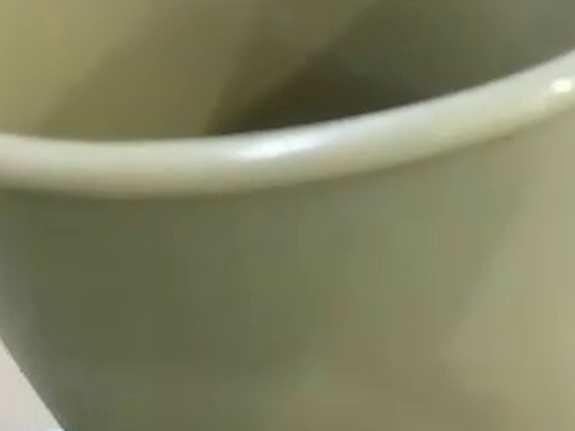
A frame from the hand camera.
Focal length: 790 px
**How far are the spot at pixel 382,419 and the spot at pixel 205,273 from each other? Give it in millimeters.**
23 mm.

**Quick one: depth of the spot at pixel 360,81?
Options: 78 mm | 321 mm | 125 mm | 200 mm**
125 mm

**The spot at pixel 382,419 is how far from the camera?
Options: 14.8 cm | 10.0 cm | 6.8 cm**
6.8 cm

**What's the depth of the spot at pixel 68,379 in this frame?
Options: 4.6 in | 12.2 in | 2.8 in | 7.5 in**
2.8 in

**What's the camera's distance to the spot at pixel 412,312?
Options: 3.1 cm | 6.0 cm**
6.0 cm

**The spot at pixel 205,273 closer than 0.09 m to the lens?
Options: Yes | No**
Yes

